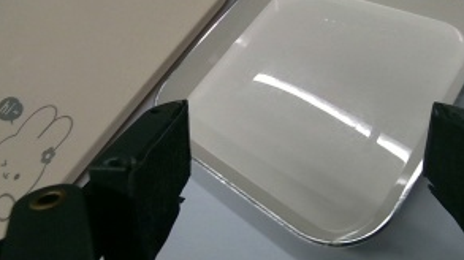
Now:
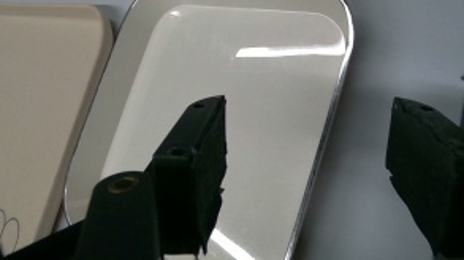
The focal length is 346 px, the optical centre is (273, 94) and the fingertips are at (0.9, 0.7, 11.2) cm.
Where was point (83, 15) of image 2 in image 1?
out of view
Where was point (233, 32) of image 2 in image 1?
[353, 19]
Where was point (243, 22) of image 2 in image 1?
[365, 14]
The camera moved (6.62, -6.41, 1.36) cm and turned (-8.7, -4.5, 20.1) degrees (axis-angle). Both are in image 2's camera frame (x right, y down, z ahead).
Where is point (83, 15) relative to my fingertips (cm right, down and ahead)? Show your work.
In image 1: out of view, so can't triangulate
Depth by eye ≈ 25.8 cm
Right of the camera ≈ -14.3 cm
Down from the camera ≈ -6.0 cm
From the fingertips = (right, down, depth) - fingertips = (-14.3, -6.0, 25.8) - (0.9, 0.7, 11.2) = (-15.2, -6.7, 14.6) cm
Between the fingers? no
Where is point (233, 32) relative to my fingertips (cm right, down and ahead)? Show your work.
In image 1: (353, 19)
Lens distortion: small
Corrected for the turn = (353, 19) rotated by (8.7, 4.5, -20.1) degrees = (344, -69)
Parallax in x = 344 - 233 = 111 px
Pixels from centre = 344 - 273 = 71 px
Depth = (focal length × move right - pixels from centre × move ahead) / parallax = (346 × 6.62 - 71 × 1.36) / 111 = (2290.52 - 96.56) / 111 = 2193.96 / 111 = 19.8 cm
Right of the camera = (x - centre x) × depth / focal length = (233 - 273) × 19.8 / 346 = -2.3 cm
Down from the camera = (y - centre y) × depth / focal length = (32 - 94) × 19.8 / 346 = -3.5 cm
From the fingertips = (right, down, depth) - fingertips = (-2.3, -3.5, 19.8) - (0.9, 0.7, 11.2) = (-3.2, -4.2, 8.6) cm
Between the fingers? no
